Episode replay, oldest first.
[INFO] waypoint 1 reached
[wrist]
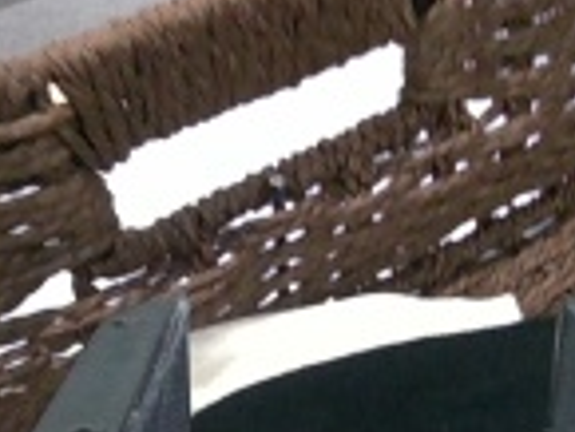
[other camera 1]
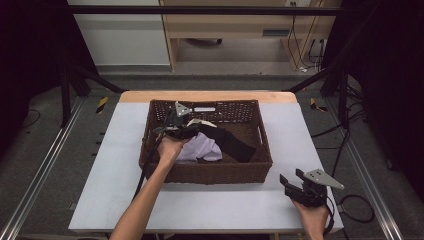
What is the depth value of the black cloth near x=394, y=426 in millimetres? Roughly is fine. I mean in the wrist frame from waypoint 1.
about 191 millimetres
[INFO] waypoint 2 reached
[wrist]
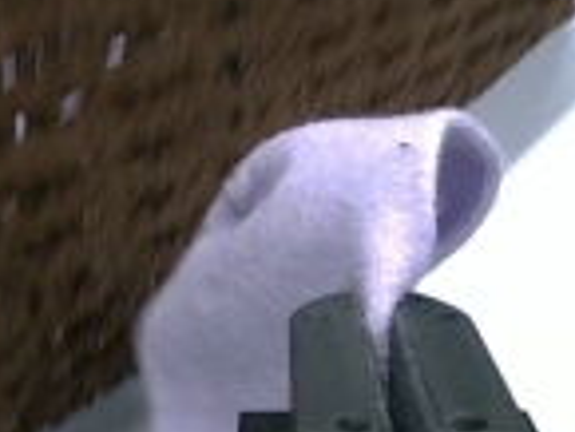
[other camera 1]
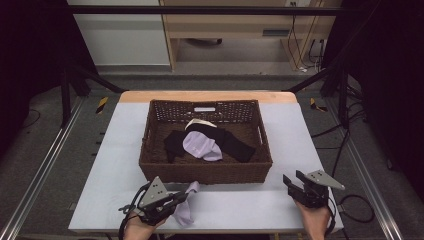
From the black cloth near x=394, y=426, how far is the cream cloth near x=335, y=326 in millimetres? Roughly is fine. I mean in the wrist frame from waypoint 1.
about 33 millimetres
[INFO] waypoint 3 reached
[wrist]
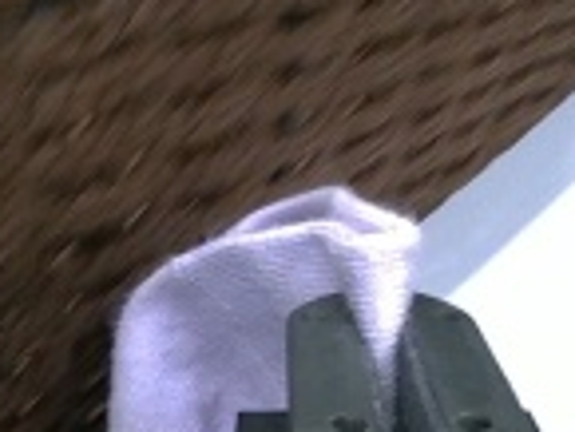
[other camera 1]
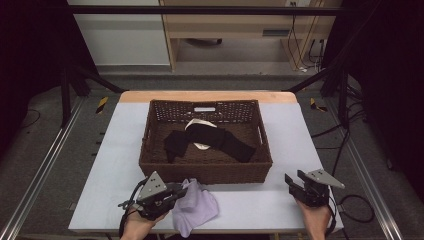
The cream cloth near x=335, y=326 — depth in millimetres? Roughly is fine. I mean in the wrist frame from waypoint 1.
about 214 millimetres
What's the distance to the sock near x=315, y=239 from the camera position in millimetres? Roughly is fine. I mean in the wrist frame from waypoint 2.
about 119 millimetres
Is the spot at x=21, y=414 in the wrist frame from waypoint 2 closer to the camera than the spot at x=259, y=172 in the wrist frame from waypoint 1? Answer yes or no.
yes
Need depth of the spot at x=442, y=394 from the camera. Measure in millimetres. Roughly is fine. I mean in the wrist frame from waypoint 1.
about 193 millimetres
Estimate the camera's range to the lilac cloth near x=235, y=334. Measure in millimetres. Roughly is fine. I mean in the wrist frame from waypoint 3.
about 127 millimetres
